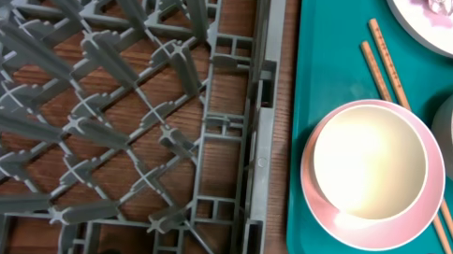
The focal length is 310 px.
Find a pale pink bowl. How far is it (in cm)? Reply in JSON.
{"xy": [388, 233], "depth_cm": 24.2}
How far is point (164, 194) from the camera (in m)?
0.247
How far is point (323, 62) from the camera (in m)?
0.290
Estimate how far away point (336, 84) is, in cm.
29.0
